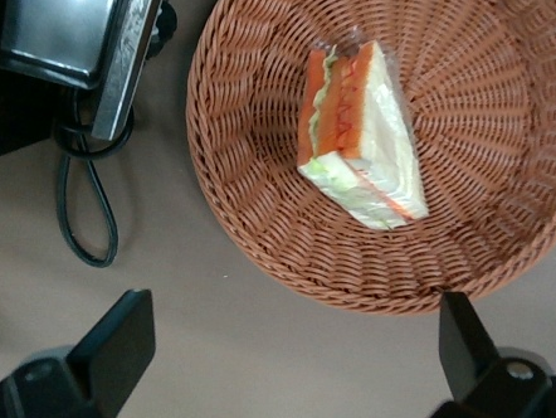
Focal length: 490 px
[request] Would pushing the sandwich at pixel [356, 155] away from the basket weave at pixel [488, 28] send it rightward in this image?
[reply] no
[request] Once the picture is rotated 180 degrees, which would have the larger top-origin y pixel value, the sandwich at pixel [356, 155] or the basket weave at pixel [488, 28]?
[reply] the basket weave
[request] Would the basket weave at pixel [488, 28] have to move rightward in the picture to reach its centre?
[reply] no
